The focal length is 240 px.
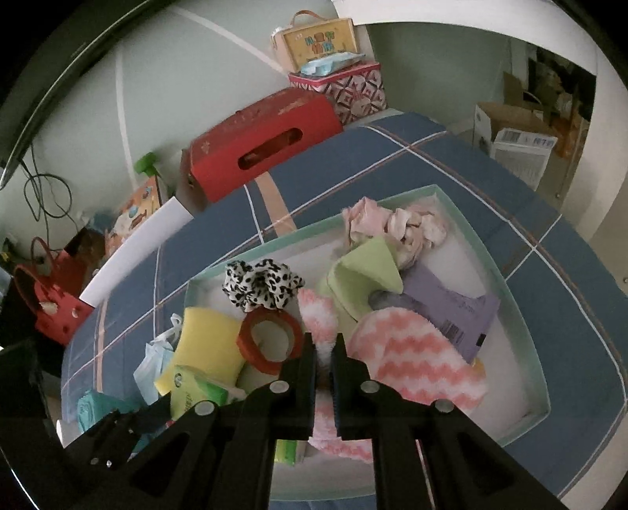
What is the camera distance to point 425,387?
121 mm

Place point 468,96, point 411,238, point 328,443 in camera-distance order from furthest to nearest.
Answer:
point 468,96 → point 411,238 → point 328,443

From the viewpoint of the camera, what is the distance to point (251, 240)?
0.297 m

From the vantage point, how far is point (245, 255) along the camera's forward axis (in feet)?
0.793

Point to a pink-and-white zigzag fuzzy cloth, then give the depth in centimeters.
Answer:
(412, 353), 13.2 centimeters

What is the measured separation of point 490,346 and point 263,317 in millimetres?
188

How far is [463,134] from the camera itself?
87.6cm

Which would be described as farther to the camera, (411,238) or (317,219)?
(317,219)

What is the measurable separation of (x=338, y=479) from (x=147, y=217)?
57.5 cm

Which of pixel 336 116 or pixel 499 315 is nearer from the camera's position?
pixel 499 315

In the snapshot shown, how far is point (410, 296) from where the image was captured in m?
0.166

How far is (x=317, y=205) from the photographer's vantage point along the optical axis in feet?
0.944

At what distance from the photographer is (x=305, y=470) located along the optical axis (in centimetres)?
14.9

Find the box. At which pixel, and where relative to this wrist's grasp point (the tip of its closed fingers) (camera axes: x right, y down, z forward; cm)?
[314,234], offset (-0.5, -7.9, 10.8)

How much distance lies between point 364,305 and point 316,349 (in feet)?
0.260

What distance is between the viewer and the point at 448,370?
114mm

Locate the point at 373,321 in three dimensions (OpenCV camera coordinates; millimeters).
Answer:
(34, 28, 143)

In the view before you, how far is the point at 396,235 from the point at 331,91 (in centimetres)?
48.0

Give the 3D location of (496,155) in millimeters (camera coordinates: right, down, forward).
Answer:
(412, -281, 391)
